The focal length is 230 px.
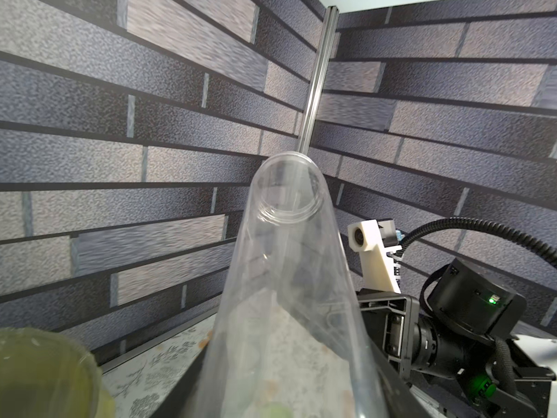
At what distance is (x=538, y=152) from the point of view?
495mm

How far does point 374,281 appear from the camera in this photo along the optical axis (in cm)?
26.5

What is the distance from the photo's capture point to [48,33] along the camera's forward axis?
342 millimetres

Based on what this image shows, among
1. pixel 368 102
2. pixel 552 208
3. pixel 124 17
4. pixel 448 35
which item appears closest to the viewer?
pixel 124 17

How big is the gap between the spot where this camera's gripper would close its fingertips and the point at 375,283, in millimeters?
202

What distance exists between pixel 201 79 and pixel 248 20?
0.631ft

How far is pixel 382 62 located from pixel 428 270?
57.9 centimetres

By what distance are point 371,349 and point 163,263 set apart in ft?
2.036

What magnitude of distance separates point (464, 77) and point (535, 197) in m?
0.307

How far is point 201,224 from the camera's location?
2.157ft

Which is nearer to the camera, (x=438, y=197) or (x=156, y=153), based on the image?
(x=156, y=153)

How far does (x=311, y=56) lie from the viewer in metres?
0.780

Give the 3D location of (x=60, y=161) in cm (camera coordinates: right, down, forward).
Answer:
(-35.7, -7.3, 39.4)

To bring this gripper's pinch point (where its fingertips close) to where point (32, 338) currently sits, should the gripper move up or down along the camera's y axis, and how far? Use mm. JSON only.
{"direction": "down", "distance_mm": 86}

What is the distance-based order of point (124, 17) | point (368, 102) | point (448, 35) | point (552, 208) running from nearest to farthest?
point (124, 17) < point (552, 208) < point (448, 35) < point (368, 102)

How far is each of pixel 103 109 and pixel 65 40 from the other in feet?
0.311

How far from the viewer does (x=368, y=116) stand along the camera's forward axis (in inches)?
28.16

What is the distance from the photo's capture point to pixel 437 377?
24.2cm

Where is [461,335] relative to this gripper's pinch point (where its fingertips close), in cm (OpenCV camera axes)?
(18.6, 7.3, 14.2)

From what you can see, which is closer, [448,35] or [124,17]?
[124,17]

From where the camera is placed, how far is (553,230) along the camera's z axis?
0.493m

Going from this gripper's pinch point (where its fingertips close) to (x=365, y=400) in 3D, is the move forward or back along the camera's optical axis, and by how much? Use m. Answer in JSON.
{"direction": "back", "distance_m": 0.035}

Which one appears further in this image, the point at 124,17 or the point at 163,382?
the point at 163,382

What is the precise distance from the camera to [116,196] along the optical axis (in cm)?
47.5

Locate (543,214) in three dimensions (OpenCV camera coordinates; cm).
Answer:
(58.7, 1.2, 50.1)

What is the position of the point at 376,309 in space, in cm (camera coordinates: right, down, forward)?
(8.2, 7.8, 19.4)

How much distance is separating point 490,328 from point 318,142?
0.702 metres
